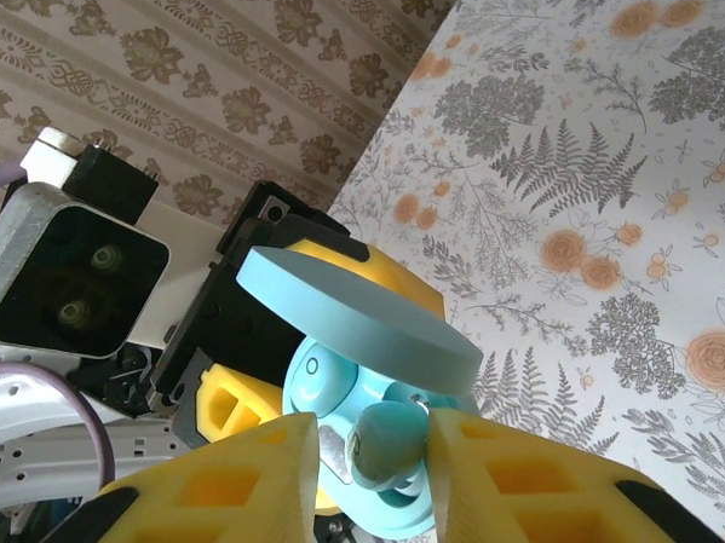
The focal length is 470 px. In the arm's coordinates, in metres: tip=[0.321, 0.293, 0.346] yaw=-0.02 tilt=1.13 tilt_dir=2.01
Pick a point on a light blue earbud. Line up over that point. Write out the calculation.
Light blue earbud: at (386, 440)
Where the gripper would land: (373, 432)
Error right in the picture ≈ 0.004 m
Error up in the picture ≈ -0.002 m
Picture right, in the arm's axes = (cos(yaw), sin(yaw)) = (cos(-0.02), sin(-0.02)) = (1.000, -0.020)
Picture up, in the arm's axes = (-sin(yaw), cos(yaw)) = (0.020, 1.000)
Move = error right * picture right + error up * picture up = 0.004 * (1.000, -0.020) + (-0.002) * (0.020, 1.000) = (0.004, -0.002) m
Target = tip + move = (0.321, 0.293) + (0.004, -0.002) = (0.325, 0.291) m
Distance to move = sqrt(0.004^2 + (-0.002)^2) = 0.004 m
Lined up already (within 0.02 m)? 0.004 < 0.02, so yes
